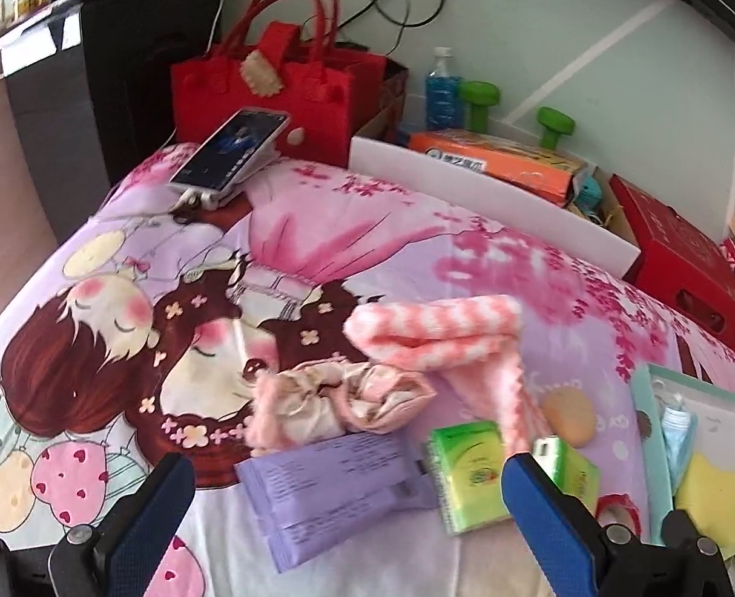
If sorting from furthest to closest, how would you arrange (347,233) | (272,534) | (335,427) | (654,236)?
(654,236)
(347,233)
(335,427)
(272,534)

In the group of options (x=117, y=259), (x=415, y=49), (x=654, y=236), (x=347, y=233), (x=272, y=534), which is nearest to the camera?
(x=272, y=534)

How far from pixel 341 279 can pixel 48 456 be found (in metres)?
0.269

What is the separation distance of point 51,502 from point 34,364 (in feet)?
0.367

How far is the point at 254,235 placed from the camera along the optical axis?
335 mm

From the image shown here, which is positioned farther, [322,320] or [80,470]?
[322,320]

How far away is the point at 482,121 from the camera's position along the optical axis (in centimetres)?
60.9

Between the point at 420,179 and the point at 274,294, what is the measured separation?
26.4 centimetres

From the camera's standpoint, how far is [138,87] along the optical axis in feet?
1.419

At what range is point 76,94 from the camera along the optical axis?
1.184ft

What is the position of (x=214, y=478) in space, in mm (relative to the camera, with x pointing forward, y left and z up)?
(186, 89, -103)

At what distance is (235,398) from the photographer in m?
0.225

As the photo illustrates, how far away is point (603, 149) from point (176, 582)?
0.872m

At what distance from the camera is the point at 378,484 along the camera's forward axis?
0.181 meters

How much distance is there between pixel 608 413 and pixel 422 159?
351mm

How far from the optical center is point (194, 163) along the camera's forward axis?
14.66 inches

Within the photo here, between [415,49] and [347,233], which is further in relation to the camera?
[415,49]

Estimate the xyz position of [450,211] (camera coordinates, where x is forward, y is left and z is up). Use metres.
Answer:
(0.420, -0.097, 0.103)

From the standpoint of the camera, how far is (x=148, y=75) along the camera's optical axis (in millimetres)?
436

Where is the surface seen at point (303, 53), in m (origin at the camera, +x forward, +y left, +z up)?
(0.432, 0.081, 0.346)

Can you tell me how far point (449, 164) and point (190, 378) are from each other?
375mm

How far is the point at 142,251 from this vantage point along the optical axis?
11.16 inches

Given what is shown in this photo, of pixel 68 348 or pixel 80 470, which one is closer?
pixel 80 470
